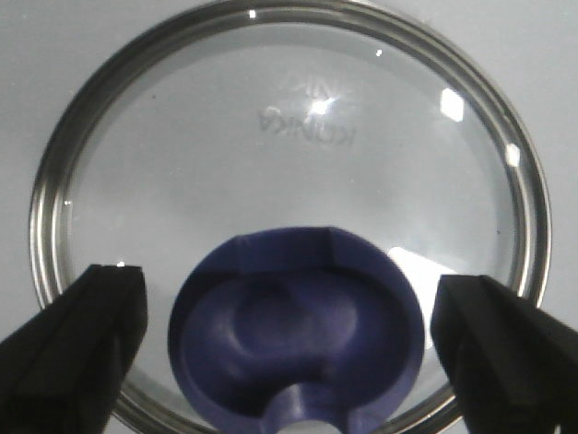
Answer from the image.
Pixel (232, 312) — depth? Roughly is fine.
That's 12 cm.
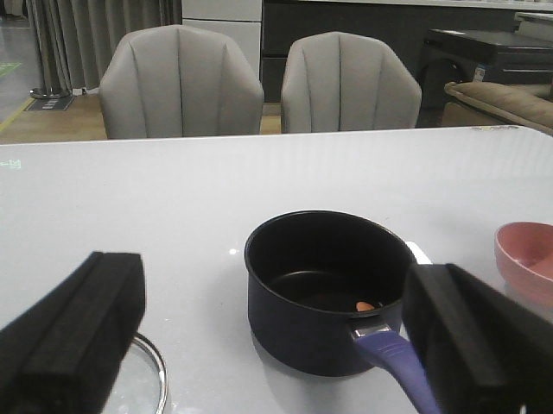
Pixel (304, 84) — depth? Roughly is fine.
That's 133 cm.
